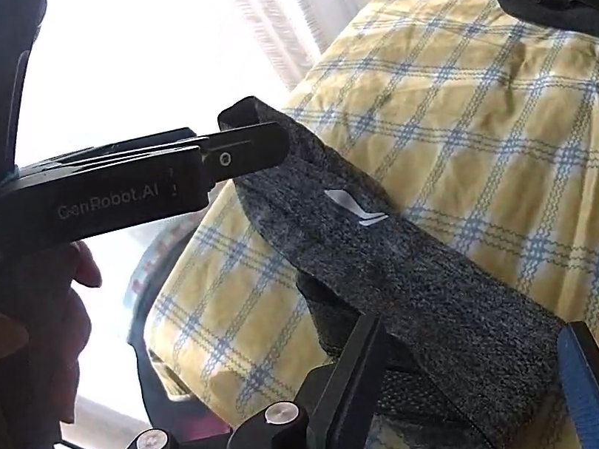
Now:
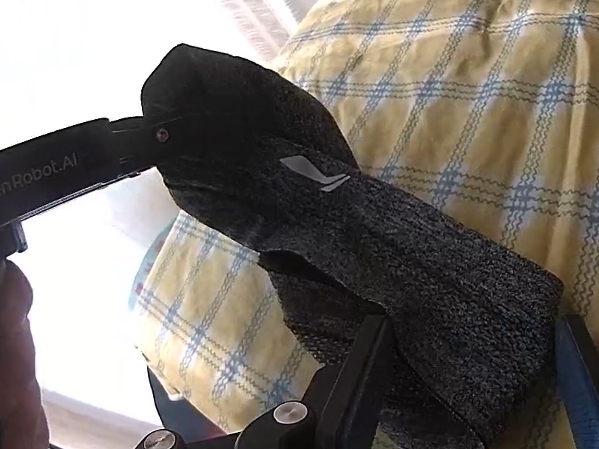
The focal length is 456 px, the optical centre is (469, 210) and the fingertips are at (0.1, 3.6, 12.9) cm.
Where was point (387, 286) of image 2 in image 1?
[405, 315]
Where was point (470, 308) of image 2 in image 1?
[486, 340]
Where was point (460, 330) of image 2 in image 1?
[473, 354]
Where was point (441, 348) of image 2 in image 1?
[457, 365]
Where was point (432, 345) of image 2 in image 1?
[449, 362]
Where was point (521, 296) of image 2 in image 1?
[535, 334]
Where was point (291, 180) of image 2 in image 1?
[334, 209]
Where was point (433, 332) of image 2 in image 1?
[449, 351]
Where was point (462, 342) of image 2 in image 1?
[475, 363]
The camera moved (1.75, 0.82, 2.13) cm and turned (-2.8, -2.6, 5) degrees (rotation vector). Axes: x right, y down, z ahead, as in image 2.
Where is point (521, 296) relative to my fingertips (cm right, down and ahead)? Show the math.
In image 1: (535, 334)
Lens distortion: small
Without the rotation = (535, 334) rotated by (2.8, 2.6, -5) degrees = (565, 304)
Parallax in x = 565 - 521 = 44 px
Pixels from centre = 565 - 469 = 96 px
Depth = (focal length * move right - pixels from centre * move ahead) / parallax = (456 * 1.75 - 96 * 2.13) / 44 = (798 - 204.48) / 44 = 593.52 / 44 = 13.5 cm
Right of the camera = (x - centre x) * depth / focal length = (521 - 469) * 13.5 / 456 = 1.5 cm
Down from the camera = (y - centre y) * depth / focal length = (296 - 210) * 13.5 / 456 = 2.5 cm
Offset = (right, down, depth) - fingertips = (1.5, 2.5, 13.5) - (0.1, 3.6, 12.9) = (1.4, -1.1, 0.6) cm
Between the fingers? maybe
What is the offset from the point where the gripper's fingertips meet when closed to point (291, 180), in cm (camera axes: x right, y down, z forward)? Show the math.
In image 1: (334, 209)
Lens distortion: too large to triangulate
Depth by eye: about 16.1 cm
Right of the camera: about -6.6 cm
Down from the camera: about -1.1 cm
Offset = (right, down, depth) - fingertips = (-6.6, -1.1, 16.1) - (0.1, 3.6, 12.9) = (-6.7, -4.7, 3.2) cm
Between the fingers? no
